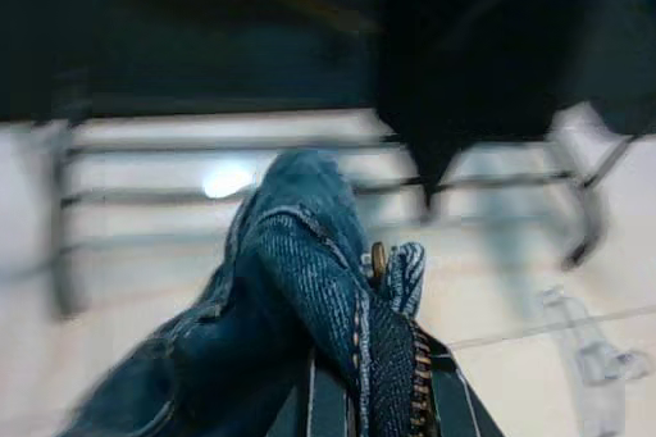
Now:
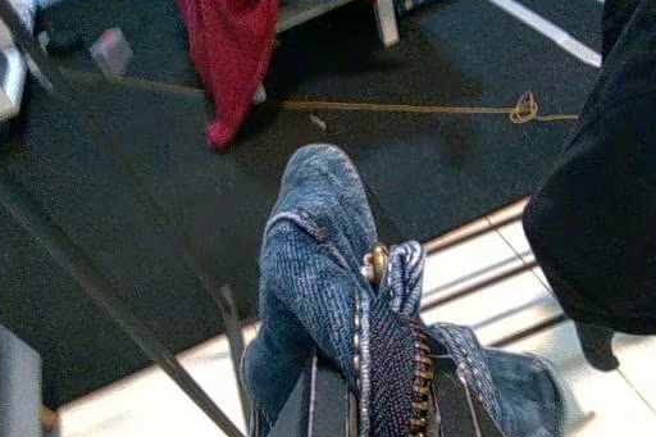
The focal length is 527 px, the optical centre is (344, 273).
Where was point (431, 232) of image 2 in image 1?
[293, 105]
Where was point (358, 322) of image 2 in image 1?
moved
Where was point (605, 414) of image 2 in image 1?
hidden
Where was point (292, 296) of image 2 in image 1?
on the gripper
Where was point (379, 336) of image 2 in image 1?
on the gripper
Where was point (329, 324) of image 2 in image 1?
on the gripper
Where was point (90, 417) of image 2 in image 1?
out of view
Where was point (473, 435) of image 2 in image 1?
on the gripper
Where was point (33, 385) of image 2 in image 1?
out of view
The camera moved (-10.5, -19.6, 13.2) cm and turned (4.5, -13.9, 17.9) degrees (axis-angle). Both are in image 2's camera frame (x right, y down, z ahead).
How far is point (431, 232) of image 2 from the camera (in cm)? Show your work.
In image 1: (293, 105)
Lens distortion: small
Without the rotation = (293, 105) rotated by (-4.5, 13.9, -17.9) degrees = (377, 153)
Disparity in y = 153 - 232 = -79 px
Pixels from centre = 153 - 273 = -120 px
Depth = (focal length * move down - pixels from centre * move ahead) / disparity = (527 * (-19.6) - (-120) * 13.2) / (-79) = (-10329.2 - (-1584)) / (-79) = -8745.2 / (-79) = 110.7 cm
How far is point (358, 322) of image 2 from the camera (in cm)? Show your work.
In image 1: it moved, so can't triangulate
Estimated depth: about 8.5 cm
